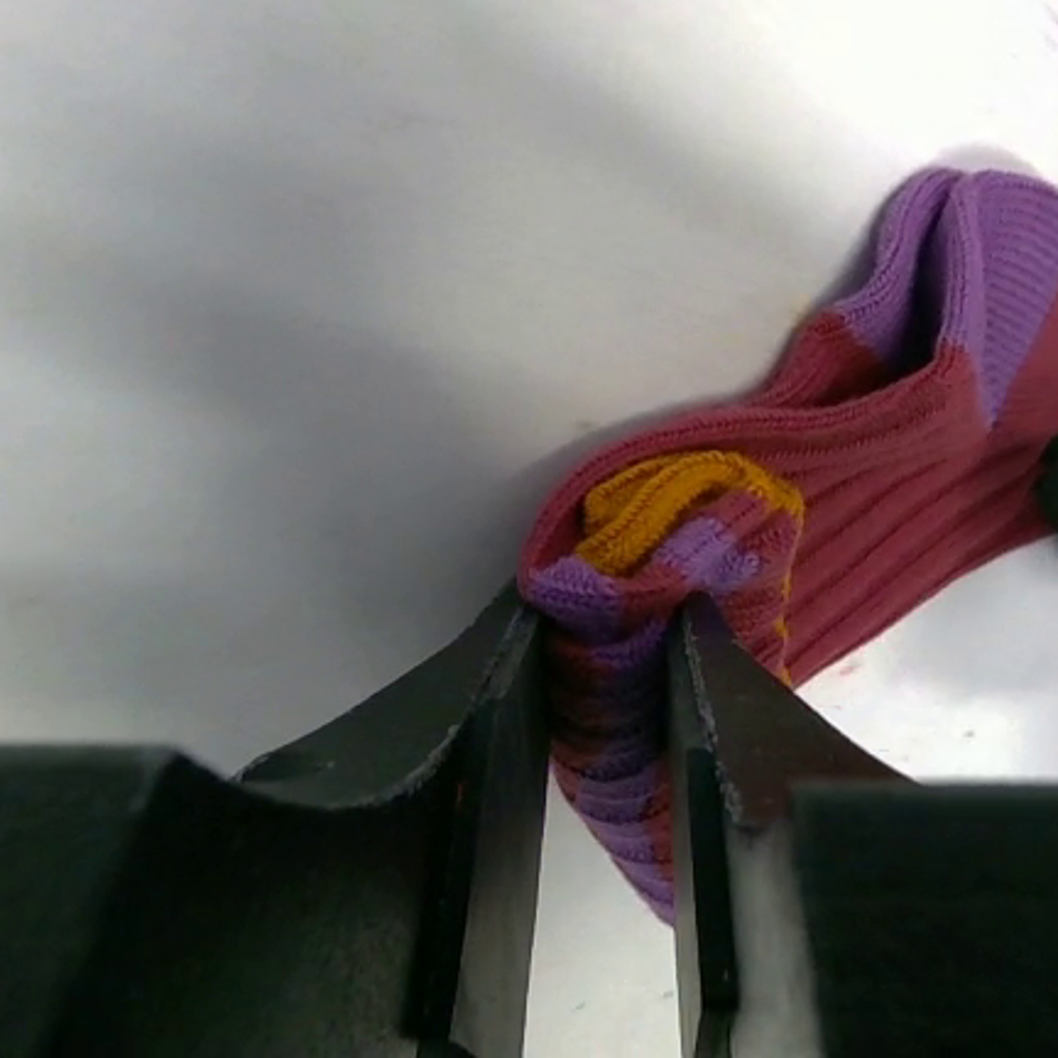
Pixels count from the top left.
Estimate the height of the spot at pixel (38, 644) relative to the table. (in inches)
0.0 in
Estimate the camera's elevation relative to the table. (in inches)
4.6 in
